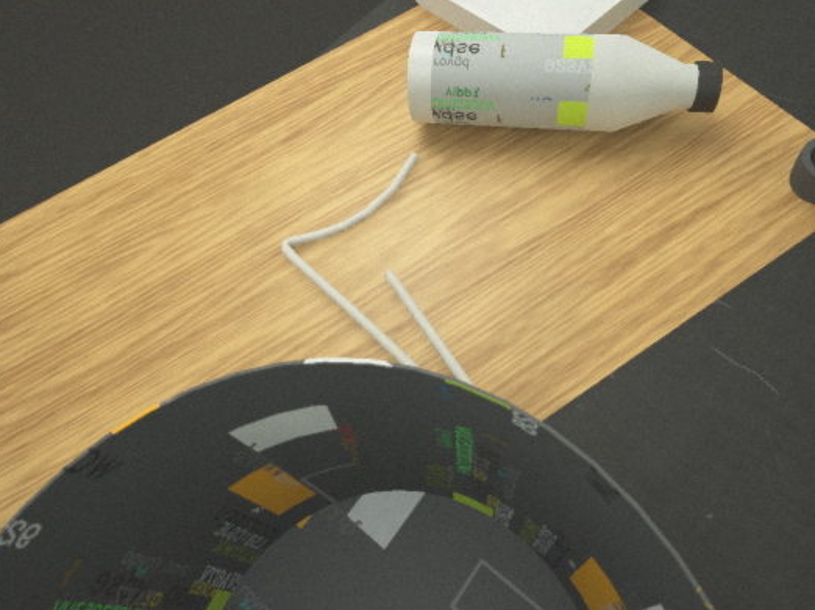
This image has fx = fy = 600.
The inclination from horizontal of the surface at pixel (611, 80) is 42 degrees.
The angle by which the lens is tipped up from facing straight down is 27 degrees.
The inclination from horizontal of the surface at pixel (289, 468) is 84 degrees.
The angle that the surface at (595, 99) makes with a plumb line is 26 degrees.
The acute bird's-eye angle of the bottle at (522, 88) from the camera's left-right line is 11 degrees.
